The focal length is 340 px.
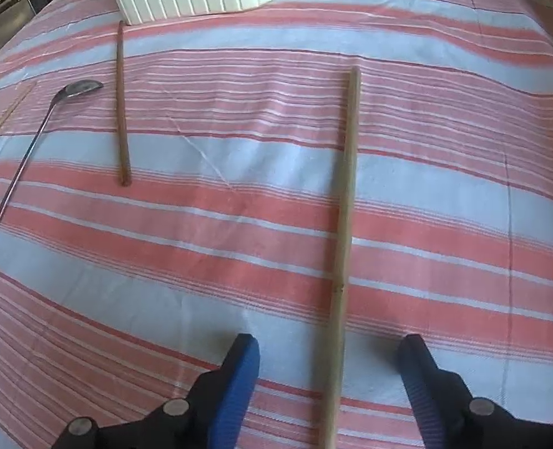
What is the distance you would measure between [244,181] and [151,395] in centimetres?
10.4

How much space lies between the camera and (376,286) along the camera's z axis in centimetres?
12.7

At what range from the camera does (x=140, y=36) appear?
258mm

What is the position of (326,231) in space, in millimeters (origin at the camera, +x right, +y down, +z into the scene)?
(21, 3, 142)

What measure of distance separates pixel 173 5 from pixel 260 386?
0.30 metres

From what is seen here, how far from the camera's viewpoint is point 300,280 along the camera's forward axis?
0.13 meters

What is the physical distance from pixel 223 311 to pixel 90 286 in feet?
0.24

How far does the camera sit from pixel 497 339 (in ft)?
0.35

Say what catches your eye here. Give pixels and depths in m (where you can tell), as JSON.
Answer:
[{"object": "darker brown stick", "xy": [120, 100], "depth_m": 0.211}, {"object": "thin metal spoon", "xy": [23, 161]}]

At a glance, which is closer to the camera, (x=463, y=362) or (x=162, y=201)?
(x=463, y=362)

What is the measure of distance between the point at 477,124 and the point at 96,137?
23.0 centimetres

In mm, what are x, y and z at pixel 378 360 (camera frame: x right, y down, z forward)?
(37, 50, 114)

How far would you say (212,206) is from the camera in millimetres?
157

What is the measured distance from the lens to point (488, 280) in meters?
0.12

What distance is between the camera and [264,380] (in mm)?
117

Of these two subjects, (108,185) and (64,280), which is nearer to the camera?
(64,280)

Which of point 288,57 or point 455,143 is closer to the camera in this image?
point 455,143

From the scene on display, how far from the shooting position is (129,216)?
0.534ft
